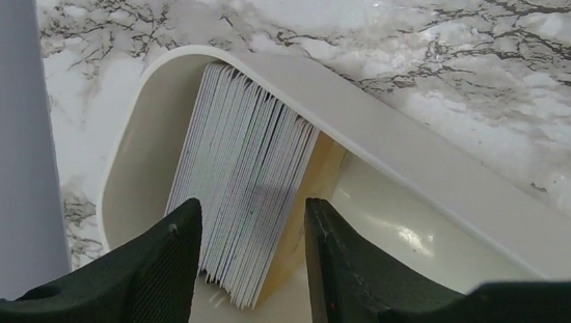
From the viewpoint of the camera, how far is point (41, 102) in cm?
33.0

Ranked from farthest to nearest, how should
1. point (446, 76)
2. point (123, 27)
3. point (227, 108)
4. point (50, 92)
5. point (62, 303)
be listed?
point (50, 92) → point (123, 27) → point (446, 76) → point (227, 108) → point (62, 303)

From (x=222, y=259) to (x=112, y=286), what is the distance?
111mm

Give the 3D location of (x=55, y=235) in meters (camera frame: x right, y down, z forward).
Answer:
(-0.179, 0.057, 0.345)

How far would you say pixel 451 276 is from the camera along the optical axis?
0.200 m

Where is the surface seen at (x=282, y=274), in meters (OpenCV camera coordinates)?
(-0.001, 0.052, 0.208)

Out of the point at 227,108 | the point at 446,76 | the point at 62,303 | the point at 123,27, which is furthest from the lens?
the point at 123,27

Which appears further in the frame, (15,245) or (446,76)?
(15,245)

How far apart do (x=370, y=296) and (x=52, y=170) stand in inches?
13.04

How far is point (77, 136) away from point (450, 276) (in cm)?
23.6

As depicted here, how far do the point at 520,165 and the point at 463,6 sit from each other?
2.67 inches

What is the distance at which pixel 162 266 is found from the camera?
0.094m

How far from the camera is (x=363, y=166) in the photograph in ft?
0.682

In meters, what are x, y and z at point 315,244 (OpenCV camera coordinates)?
(0.008, 0.022, 0.122)

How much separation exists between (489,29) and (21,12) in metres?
0.307

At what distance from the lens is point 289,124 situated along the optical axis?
0.159m

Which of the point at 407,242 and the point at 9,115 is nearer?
the point at 407,242

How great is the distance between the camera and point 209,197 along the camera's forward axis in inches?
7.06

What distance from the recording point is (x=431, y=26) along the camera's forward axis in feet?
0.611

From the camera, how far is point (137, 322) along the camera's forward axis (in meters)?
0.077

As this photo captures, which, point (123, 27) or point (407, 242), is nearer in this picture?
point (407, 242)

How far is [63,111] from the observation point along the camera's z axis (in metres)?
0.291

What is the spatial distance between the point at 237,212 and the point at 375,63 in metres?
0.089
